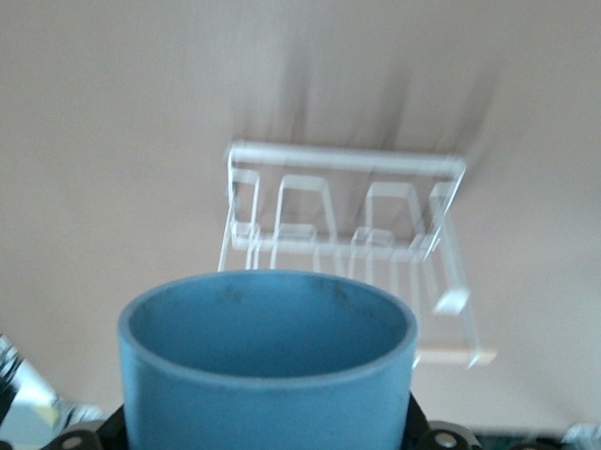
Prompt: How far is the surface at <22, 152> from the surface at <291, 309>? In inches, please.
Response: approx 15.7 inches

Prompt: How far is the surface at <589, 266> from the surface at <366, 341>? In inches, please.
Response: approx 20.5 inches

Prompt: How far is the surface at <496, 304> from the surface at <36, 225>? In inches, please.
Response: approx 23.7 inches

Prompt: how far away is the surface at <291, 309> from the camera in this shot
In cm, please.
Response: Somewhere near 15.0 centimeters.

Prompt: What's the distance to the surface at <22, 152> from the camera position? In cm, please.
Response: The camera is 42.6 centimeters from the surface at <22, 152>.

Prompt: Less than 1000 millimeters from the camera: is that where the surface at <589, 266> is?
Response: Yes.

